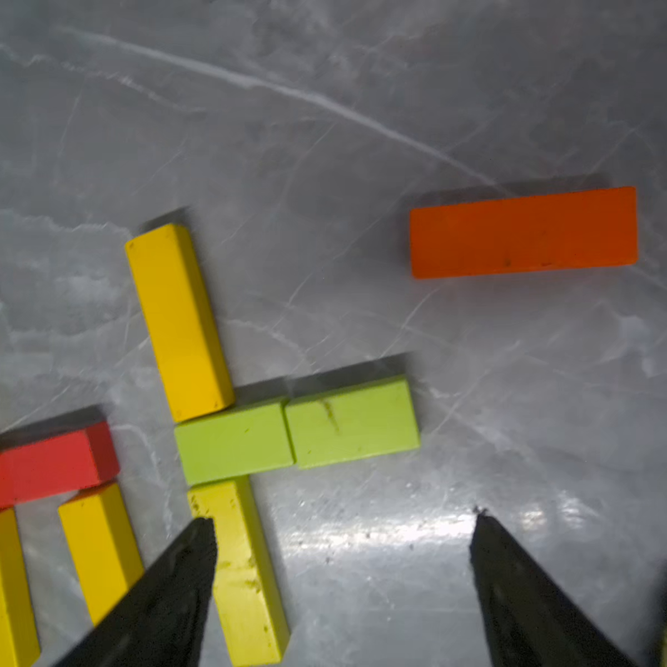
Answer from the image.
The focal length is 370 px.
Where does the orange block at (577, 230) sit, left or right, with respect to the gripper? right
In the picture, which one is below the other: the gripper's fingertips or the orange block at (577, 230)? the gripper's fingertips
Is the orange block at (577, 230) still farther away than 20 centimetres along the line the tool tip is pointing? no
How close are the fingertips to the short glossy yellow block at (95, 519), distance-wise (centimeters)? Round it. 18
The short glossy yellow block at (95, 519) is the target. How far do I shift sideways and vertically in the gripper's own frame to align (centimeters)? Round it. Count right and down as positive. (-13, 9)
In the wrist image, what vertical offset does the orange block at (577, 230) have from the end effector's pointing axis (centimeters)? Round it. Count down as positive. -5
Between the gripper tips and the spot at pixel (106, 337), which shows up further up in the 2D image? the spot at pixel (106, 337)
